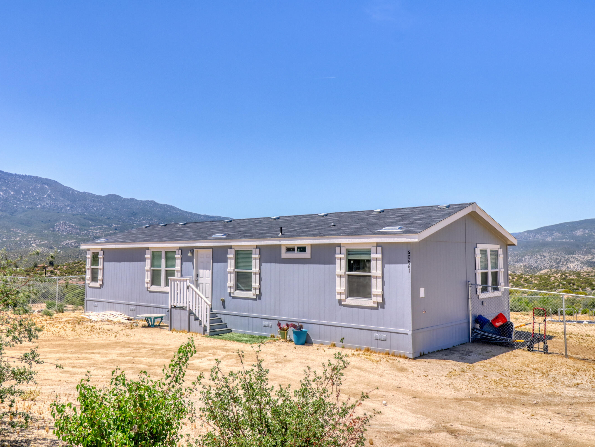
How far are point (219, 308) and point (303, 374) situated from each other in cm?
633

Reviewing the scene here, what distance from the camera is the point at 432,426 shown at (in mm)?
5637

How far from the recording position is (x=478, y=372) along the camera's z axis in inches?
344

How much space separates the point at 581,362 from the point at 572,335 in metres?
4.67

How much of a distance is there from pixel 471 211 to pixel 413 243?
3.08 metres

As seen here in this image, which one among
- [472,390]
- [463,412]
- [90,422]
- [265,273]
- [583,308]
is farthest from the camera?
[583,308]

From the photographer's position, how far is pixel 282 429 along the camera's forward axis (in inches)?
140

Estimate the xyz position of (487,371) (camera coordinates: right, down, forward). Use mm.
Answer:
(4068, 3179, 8796)

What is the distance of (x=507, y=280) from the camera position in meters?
14.1

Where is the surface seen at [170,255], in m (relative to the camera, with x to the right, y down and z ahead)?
(-4.87, 1.24, 15.67)

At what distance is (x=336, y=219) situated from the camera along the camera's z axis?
13856mm

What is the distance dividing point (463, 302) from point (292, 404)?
9.60 m

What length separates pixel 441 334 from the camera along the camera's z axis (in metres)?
11.0

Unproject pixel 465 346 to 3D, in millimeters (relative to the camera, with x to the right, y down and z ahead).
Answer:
(4694, 3446, 11463)

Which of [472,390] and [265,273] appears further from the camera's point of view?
[265,273]

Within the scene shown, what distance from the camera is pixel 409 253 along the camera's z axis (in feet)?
33.0

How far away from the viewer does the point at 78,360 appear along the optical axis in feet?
31.5

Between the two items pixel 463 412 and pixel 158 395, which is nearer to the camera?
pixel 158 395

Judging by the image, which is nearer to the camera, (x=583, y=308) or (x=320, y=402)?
(x=320, y=402)

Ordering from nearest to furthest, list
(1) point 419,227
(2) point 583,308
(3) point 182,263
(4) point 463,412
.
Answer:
(4) point 463,412
(1) point 419,227
(3) point 182,263
(2) point 583,308

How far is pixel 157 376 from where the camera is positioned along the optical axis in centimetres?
802

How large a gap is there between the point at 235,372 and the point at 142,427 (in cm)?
530

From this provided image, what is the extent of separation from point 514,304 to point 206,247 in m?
16.5
